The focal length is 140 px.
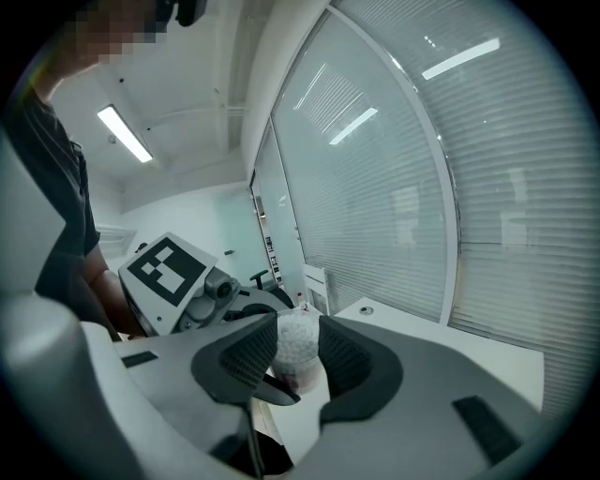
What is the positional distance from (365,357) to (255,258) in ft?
10.18

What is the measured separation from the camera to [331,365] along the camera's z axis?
0.258 ft

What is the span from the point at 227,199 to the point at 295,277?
7.745 ft

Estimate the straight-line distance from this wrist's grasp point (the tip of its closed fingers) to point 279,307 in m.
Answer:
0.07

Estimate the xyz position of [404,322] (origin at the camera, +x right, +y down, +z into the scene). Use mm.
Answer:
(394, 304, 423)

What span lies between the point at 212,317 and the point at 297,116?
1165 millimetres

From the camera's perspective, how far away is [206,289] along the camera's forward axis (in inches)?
4.49

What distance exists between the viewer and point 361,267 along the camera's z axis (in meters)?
0.69

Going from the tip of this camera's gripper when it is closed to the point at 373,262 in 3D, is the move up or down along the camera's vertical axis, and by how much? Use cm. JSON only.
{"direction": "down", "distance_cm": 4.1}

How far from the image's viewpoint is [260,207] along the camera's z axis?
299.1cm

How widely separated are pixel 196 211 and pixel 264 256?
5.788 feet

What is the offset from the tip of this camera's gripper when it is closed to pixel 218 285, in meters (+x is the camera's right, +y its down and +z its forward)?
(-0.068, -0.013, 0.010)

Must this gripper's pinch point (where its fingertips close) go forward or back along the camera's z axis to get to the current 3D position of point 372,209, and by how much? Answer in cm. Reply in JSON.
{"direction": "forward", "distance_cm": 44.4}

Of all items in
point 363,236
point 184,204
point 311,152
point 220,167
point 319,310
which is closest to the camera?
point 363,236

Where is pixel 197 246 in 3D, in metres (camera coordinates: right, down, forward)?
(-2.100, 0.088, 2.526)

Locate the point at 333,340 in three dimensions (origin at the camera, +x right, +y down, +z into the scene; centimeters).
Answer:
(2.1, 6.5, 8.0)

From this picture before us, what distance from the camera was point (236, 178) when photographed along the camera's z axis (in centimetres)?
291.3

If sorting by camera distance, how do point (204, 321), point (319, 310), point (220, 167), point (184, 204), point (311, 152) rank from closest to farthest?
point (204, 321), point (311, 152), point (319, 310), point (184, 204), point (220, 167)

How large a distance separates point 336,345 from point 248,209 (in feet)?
10.55

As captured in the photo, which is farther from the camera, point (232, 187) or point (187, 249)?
point (232, 187)

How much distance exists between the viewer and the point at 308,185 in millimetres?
924

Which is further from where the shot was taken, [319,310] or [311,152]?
[319,310]

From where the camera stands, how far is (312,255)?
3.688 feet

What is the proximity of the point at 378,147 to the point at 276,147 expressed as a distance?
106.4cm

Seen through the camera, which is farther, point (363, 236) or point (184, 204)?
point (184, 204)

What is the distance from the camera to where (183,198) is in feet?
8.03

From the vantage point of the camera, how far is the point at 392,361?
0.144ft
